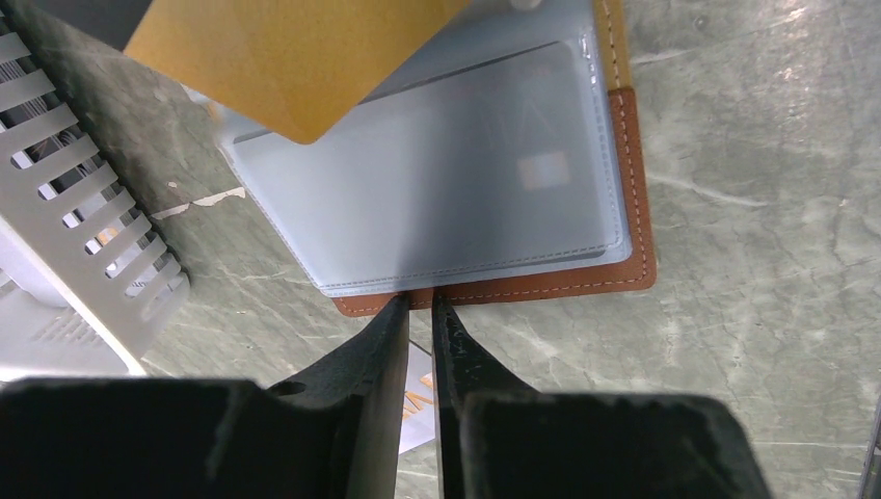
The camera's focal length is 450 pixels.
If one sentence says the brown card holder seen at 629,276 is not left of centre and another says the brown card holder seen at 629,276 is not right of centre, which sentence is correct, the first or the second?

The first

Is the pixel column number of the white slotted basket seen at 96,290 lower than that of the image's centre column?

Yes

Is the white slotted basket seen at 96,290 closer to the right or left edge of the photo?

Left

